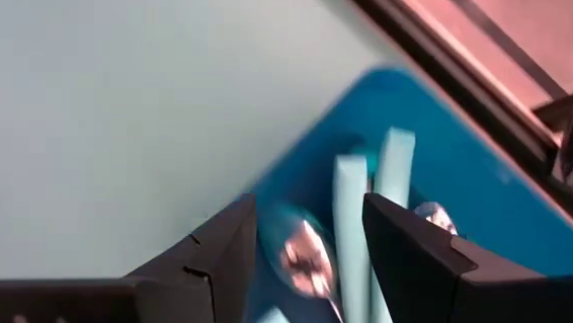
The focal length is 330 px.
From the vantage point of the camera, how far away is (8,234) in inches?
7.22

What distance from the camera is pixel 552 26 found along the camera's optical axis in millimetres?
1395

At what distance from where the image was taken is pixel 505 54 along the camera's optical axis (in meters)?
1.329

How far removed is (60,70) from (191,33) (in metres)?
0.087

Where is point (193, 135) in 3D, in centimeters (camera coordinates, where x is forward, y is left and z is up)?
(21.0, 5.9, 1.7)

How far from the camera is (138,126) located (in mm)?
207

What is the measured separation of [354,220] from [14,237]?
18.8 cm

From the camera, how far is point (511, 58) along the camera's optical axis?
132.8 centimetres

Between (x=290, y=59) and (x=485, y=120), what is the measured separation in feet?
0.478

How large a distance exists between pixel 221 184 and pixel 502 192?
0.157 metres

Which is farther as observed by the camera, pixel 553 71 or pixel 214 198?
pixel 553 71

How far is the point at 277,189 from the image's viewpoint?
8.05 inches

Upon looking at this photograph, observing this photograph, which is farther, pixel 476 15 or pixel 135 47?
pixel 476 15

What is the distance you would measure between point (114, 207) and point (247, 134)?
3.54 inches

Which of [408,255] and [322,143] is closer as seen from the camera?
[408,255]

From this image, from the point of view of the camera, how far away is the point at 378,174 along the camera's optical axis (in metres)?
0.184

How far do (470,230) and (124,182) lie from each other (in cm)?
21.6

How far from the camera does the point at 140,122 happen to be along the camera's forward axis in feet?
0.680

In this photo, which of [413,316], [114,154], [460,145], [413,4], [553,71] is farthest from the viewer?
[553,71]

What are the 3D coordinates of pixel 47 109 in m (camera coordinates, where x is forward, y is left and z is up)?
(0.202, 0.148, 0.032)

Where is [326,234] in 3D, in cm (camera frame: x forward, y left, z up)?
(19.0, -2.3, -4.2)

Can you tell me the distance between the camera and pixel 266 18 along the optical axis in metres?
0.237

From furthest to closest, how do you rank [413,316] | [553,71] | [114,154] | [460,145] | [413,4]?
[553,71], [413,4], [114,154], [460,145], [413,316]
